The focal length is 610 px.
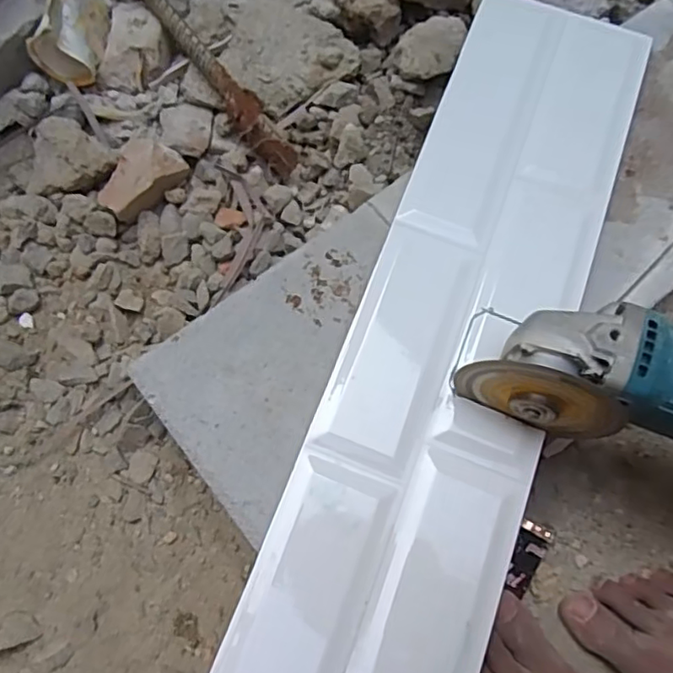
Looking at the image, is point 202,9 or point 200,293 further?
point 202,9

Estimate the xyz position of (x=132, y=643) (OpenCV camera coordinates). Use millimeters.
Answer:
(-145, 217, 405)

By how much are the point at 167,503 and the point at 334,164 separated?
0.33 m

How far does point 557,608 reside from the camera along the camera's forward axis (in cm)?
46.8

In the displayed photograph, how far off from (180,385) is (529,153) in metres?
0.33

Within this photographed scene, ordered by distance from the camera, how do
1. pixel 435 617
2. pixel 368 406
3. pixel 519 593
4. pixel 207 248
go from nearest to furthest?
pixel 435 617 < pixel 368 406 < pixel 519 593 < pixel 207 248

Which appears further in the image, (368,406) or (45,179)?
(45,179)

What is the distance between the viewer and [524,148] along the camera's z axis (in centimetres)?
51.2

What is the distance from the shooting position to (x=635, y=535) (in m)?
0.50

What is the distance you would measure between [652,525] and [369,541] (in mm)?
260

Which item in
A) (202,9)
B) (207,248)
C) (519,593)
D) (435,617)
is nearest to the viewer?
(435,617)

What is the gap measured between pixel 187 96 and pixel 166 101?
0.02 metres

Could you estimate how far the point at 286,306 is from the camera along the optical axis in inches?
17.51

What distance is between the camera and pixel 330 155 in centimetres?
56.3

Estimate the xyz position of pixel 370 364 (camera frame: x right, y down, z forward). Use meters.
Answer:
(0.021, 0.021, 0.427)

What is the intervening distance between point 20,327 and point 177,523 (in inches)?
8.64

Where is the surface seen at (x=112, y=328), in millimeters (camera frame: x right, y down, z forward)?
(-194, -6, 504)

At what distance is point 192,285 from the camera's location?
0.51 meters

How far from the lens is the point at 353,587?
37.3 cm

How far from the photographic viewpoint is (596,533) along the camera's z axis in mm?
498

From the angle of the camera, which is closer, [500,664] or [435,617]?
[435,617]

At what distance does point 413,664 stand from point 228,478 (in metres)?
0.16

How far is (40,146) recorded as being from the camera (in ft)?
1.77
